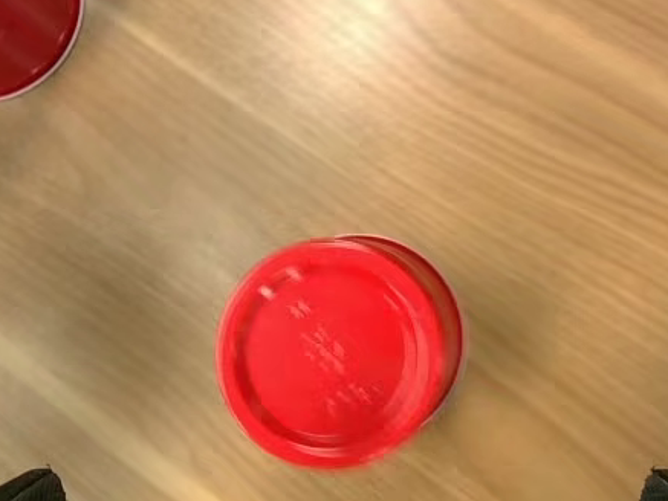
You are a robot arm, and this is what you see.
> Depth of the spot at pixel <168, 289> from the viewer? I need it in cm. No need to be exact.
28 cm, roughly.
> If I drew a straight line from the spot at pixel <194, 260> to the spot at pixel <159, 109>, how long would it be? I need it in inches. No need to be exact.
~3 in
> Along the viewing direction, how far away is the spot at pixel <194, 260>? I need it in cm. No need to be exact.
Estimated at 28 cm.
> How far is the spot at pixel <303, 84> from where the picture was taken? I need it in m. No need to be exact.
Somewhere near 0.29 m.
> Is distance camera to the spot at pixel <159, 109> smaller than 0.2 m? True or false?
False.
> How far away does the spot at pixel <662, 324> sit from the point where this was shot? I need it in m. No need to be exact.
Maybe 0.26 m.
